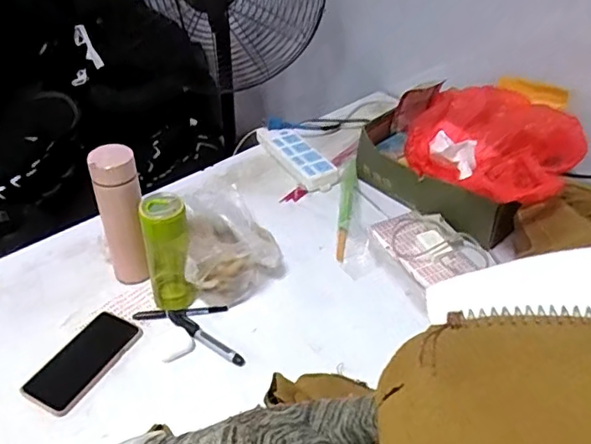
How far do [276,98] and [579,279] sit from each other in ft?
5.076

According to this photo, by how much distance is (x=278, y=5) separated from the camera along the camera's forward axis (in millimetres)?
1467

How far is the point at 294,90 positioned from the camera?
1.693 meters

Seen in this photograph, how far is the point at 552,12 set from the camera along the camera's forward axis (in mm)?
1505

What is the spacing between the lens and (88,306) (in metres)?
0.883

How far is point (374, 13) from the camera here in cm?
150.1

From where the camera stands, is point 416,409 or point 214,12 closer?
point 416,409

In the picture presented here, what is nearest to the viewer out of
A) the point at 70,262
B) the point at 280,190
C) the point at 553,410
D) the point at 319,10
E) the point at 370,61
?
the point at 553,410

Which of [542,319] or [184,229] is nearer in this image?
[542,319]

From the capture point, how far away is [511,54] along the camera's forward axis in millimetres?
1576

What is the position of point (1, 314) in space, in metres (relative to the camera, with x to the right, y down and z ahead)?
(-0.459, 0.144, 0.872)

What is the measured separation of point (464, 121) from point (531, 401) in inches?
39.52

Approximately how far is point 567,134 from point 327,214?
458 mm

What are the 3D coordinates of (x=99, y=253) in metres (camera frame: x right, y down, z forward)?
(-0.348, 0.056, 0.991)

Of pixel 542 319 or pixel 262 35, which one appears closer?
pixel 542 319

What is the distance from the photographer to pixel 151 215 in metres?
0.789

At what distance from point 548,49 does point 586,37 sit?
9.5 cm

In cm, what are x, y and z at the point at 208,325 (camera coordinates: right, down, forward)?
(-13.5, 16.1, 86.9)

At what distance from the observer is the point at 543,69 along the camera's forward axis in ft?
5.166

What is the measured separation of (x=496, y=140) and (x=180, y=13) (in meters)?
0.884

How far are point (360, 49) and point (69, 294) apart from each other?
1.062m

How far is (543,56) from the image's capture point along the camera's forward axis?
156.0 centimetres

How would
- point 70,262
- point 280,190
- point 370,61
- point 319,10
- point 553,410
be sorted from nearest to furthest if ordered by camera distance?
1. point 553,410
2. point 70,262
3. point 280,190
4. point 319,10
5. point 370,61
